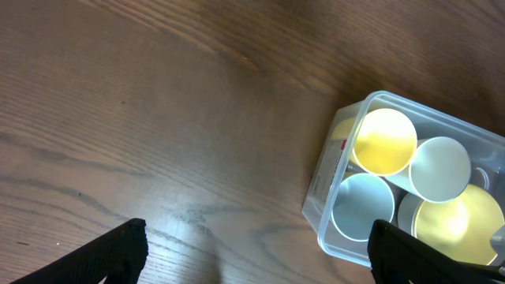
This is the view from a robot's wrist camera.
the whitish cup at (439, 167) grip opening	8.1 cm
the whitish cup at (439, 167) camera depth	29.6 cm
